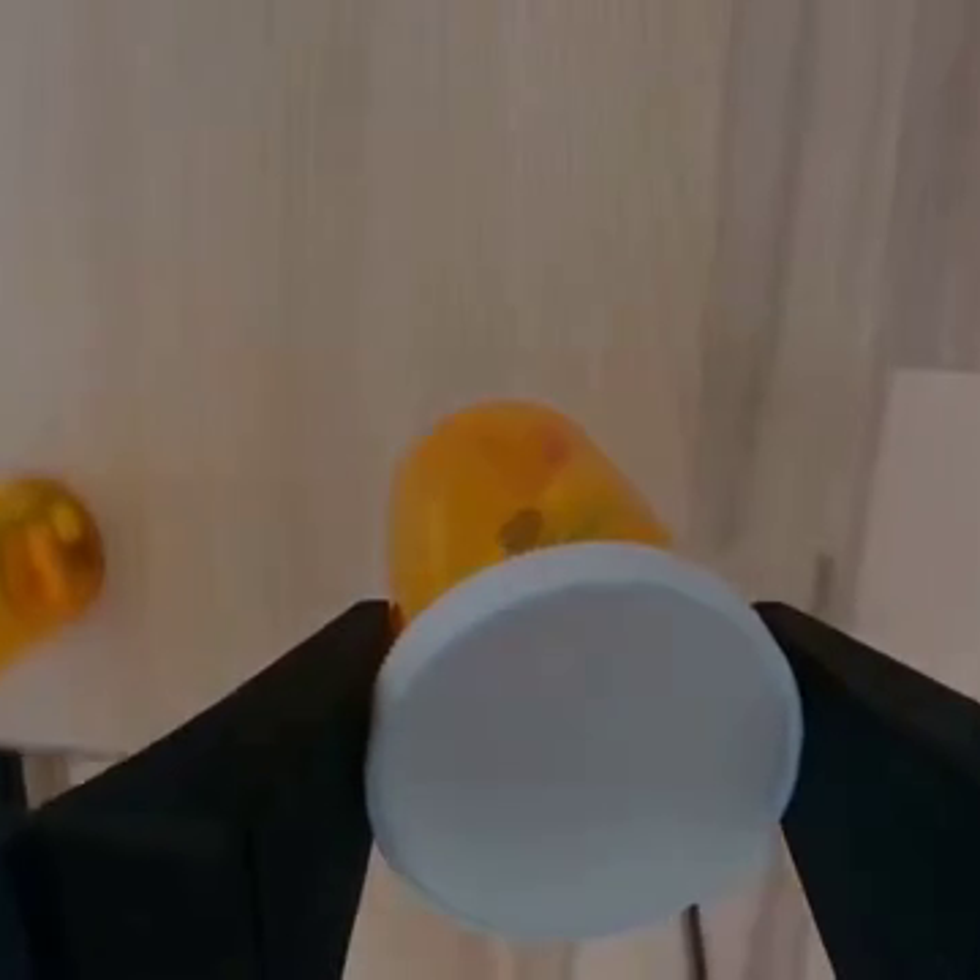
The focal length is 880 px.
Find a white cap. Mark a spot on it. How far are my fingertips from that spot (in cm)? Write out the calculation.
Where the fingertips would meet: at (585, 653), depth ≈ 11.0 cm
White cap: at (586, 758), depth ≈ 8.7 cm
Ahead = object depth - fingertip depth = 8.7 - 11.0 = -2.3 cm
Right of the fingertips ≈ -0.2 cm
Down from the fingertips ≈ 0.6 cm
Total distance = √(ahead² + right² + down²) = √((-2.3)² + (-0.2)² + 0.6²) = 2.4 cm
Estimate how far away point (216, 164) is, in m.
0.18
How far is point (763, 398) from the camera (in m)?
0.23
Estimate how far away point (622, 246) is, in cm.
18.1
